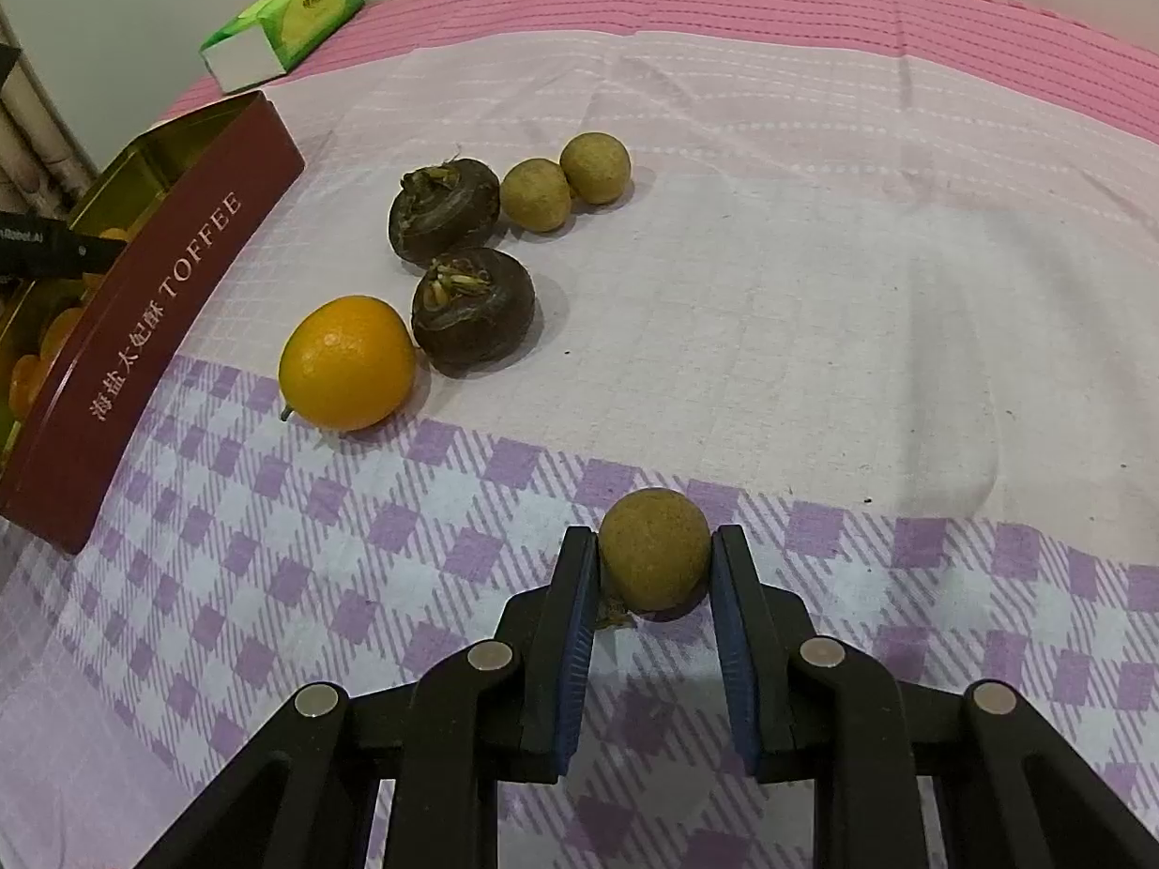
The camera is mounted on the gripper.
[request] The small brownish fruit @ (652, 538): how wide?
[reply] Around 22 mm, I'd say.
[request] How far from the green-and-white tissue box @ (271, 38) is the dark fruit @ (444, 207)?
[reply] My estimate is 357 mm.
